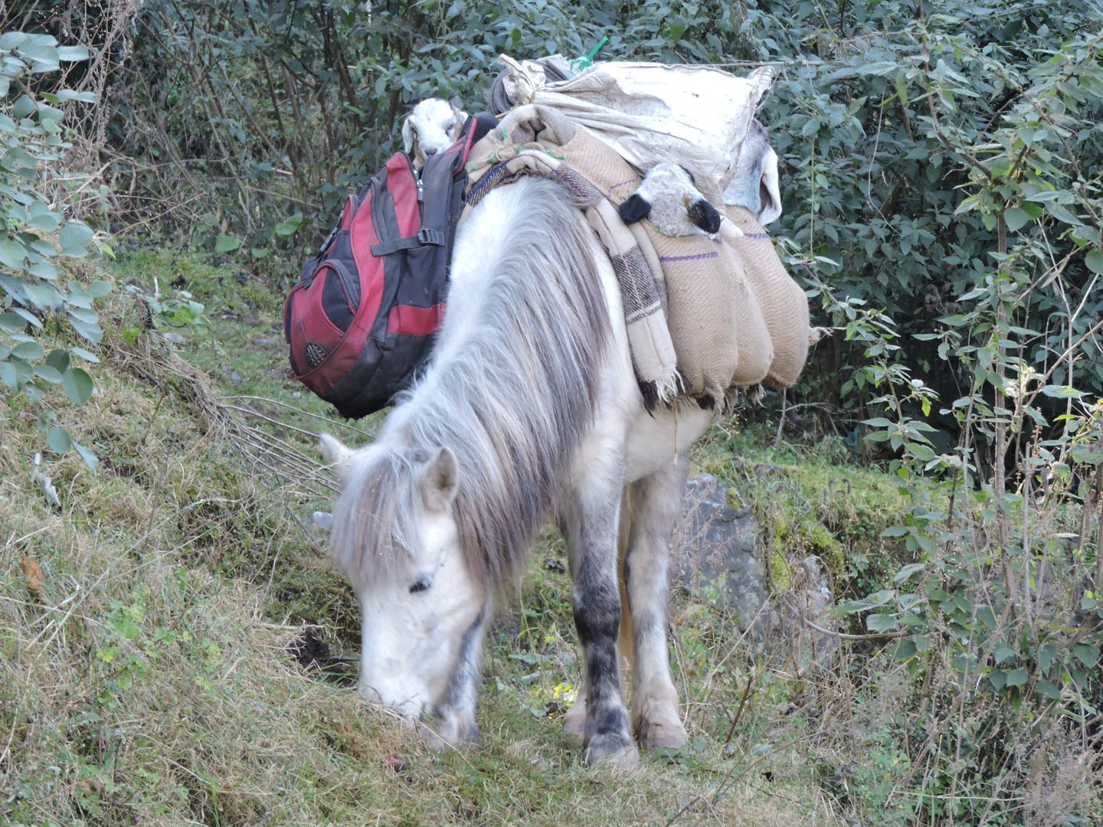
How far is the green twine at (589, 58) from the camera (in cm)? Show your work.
Edge pixels: (570, 69), (608, 40)
True span ≈ 17.3 cm
Span in the image = sqrt((608 - 570)^2 + (69 - 40)^2) = 48 px
Focal length ≈ 2300 px
Distance from the camera = focal length * true span / span in the image = 2300 * 17.3 / 48 = 829.0 cm
